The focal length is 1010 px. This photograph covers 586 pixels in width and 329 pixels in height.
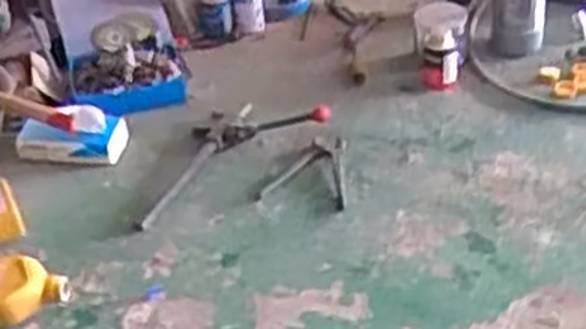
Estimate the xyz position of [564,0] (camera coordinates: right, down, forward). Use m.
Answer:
(0.605, -0.366, 2.245)

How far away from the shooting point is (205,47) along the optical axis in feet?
7.436

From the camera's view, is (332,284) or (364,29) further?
(364,29)

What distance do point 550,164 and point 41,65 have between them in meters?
1.033

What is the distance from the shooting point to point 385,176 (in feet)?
5.786

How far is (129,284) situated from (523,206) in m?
0.645

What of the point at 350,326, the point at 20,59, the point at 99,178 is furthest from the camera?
the point at 20,59

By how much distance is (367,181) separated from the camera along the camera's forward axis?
69.49 inches

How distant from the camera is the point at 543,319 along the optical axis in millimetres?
1455

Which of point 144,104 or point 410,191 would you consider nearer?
point 410,191

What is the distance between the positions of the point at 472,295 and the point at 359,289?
0.172 meters

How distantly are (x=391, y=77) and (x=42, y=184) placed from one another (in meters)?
0.713

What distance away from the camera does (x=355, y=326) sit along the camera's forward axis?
4.813ft

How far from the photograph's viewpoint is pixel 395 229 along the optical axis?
166.0cm

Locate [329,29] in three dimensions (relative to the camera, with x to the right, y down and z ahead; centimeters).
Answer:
(8.1, -29.4, 221.5)

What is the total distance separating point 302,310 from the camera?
4.925 feet

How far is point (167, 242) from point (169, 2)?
774 millimetres

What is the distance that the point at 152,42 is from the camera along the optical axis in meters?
2.065

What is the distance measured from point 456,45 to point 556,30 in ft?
0.838

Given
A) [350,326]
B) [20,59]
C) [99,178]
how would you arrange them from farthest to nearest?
[20,59] > [99,178] > [350,326]

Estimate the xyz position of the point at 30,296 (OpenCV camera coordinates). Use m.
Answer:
(-0.392, 0.198, 1.534)

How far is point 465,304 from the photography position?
4.954 feet

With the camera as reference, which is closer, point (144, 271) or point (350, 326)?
point (350, 326)
